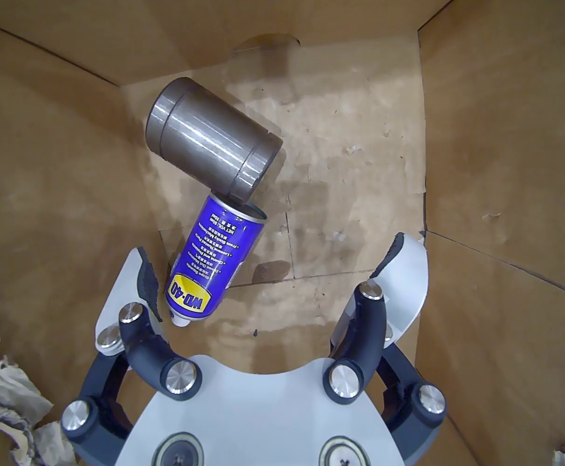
In this picture, how far from the camera is the steel cylinder @ 213,141? Answer in a sentence.
In this image, the depth of the steel cylinder @ 213,141 is roughly 11.7 cm.
How far from the camera would you say the blue spray can @ 213,263 is? Answer in a sentence.
The blue spray can @ 213,263 appears at a camera distance of 14.2 cm.
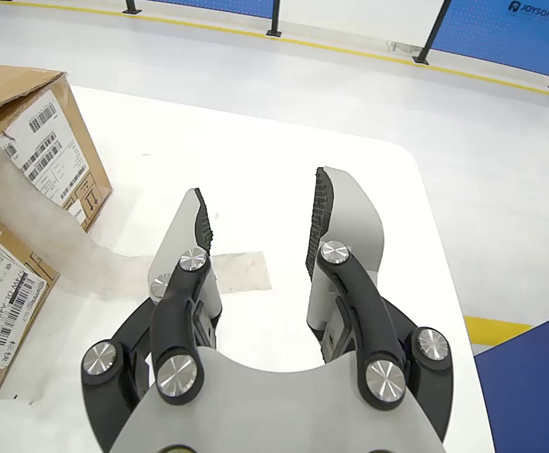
In this picture, how far from the camera is pixel 165,329? Answer in a sentence.
In this image, the depth of pixel 165,329 is roughly 7.3 cm.
How far from the camera would you say pixel 396,66 is? Answer in a sentence.
Pixel 396,66 appears at a camera distance of 228.0 cm.
